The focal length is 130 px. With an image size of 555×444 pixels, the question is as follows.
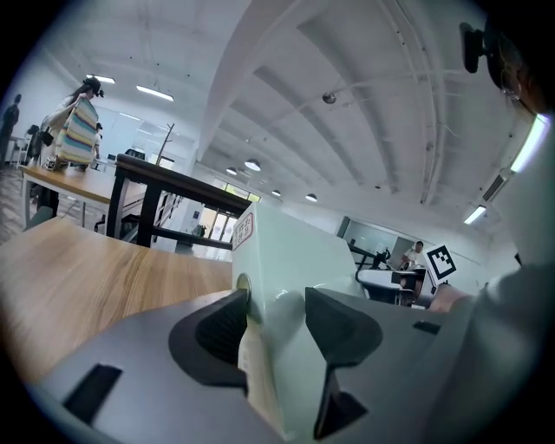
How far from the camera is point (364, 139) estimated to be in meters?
2.790

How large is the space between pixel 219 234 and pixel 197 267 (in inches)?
340.43

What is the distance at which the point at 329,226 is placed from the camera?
6.472 m

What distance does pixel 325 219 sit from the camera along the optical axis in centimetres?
665.8

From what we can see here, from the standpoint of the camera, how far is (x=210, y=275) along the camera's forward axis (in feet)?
1.302

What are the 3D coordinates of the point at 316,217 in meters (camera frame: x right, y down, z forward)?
(2.146, -0.352, 6.965)

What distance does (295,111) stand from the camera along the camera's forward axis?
284.2 cm

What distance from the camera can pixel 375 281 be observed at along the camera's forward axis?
0.177m

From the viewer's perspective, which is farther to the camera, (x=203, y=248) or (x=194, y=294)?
(x=203, y=248)

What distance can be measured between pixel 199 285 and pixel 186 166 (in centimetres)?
490.3

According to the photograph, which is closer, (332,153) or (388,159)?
(388,159)

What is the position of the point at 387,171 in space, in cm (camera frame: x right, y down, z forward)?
(340.4, -162.0, 317.7)

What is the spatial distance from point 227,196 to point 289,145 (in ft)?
16.090

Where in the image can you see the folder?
(290, 251)

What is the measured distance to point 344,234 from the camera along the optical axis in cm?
652.1

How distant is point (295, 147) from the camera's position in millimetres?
4605

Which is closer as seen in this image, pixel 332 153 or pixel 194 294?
pixel 194 294

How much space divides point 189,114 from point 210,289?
564.0 centimetres
